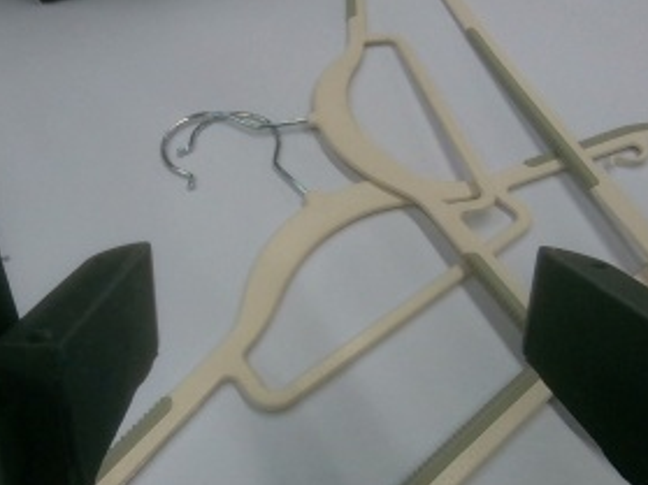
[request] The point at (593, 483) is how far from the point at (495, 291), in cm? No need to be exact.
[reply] Looks like 8 centimeters.
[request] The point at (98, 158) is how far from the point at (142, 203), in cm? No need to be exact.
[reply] Looks like 4 centimeters.
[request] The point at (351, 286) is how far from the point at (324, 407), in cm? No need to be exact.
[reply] Looks like 5 centimeters.
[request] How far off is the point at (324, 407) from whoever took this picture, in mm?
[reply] Close to 184 millimeters.
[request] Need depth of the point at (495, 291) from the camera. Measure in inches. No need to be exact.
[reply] About 9 inches.
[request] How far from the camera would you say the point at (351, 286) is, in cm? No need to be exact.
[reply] That's 22 centimeters.
